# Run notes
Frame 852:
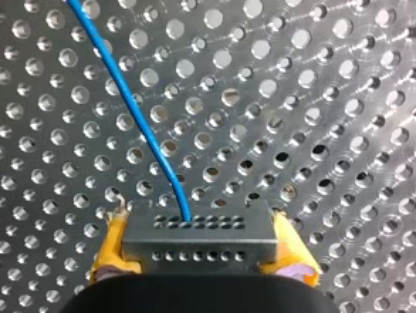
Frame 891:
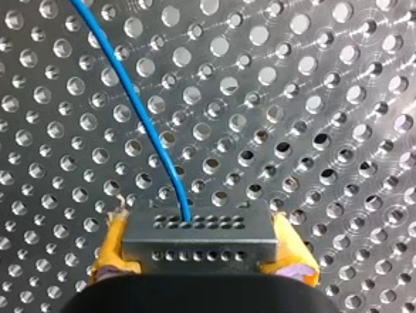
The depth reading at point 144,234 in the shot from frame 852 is 0.113m.
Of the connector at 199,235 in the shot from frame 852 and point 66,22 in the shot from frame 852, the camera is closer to the connector at 199,235 in the shot from frame 852.
